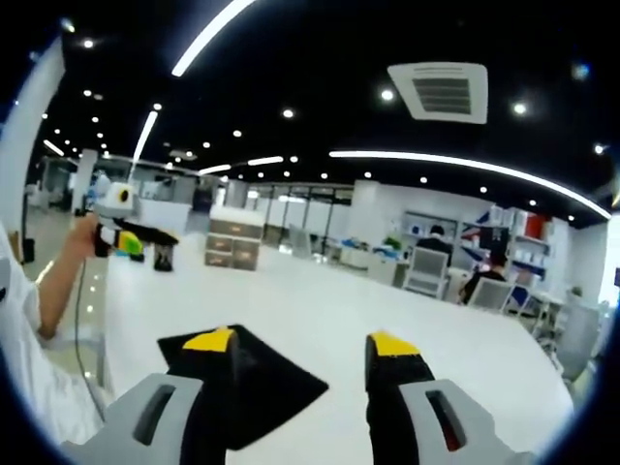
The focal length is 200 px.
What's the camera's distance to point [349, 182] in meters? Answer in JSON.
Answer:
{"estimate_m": 5.52}
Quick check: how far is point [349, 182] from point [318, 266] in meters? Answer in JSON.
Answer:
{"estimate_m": 4.77}
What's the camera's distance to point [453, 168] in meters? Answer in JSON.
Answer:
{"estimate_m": 3.48}
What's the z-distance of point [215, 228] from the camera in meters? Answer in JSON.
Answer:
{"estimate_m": 0.77}
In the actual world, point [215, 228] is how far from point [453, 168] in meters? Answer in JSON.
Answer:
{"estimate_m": 4.80}
